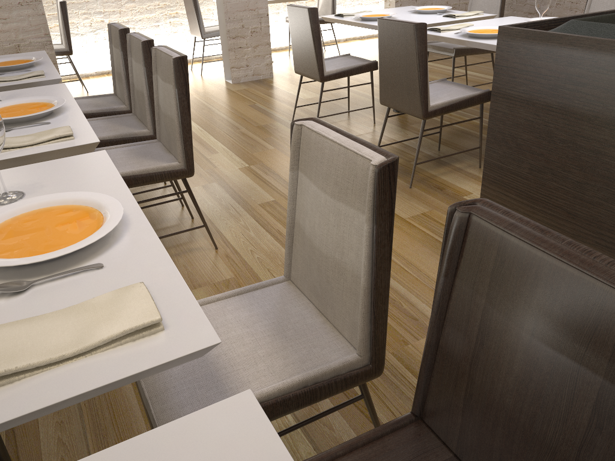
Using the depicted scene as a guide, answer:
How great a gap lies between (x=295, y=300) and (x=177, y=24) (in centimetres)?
602

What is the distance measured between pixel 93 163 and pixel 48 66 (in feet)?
5.59

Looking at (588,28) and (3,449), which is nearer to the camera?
(3,449)

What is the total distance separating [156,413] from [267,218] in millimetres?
1803

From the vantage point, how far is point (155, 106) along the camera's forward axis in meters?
2.51

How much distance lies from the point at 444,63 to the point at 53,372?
5977 millimetres

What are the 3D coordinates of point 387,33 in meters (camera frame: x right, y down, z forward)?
(0.44, -0.96, 2.92)

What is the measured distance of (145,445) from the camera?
2.06 feet

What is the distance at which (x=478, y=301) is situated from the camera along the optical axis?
0.83 metres

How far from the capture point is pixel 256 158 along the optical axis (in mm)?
3614

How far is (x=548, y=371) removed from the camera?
72 cm

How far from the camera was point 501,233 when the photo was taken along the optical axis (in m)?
0.77

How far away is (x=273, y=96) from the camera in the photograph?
5.11m

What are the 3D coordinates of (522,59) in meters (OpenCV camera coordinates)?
(0.78, -0.54, 1.92)

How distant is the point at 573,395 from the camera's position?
2.30 feet

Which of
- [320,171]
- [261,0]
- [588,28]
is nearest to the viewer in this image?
[320,171]

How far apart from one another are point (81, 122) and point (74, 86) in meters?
4.55

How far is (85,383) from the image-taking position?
724 mm

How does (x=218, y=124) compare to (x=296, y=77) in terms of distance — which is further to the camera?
(x=296, y=77)

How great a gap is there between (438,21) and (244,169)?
67.8 inches

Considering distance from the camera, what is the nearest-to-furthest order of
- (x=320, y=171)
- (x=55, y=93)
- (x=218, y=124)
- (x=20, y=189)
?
(x=320, y=171), (x=20, y=189), (x=55, y=93), (x=218, y=124)

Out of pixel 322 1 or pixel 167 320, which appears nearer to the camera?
pixel 167 320

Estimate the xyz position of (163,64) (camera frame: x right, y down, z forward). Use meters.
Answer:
(-0.62, -0.62, 2.30)
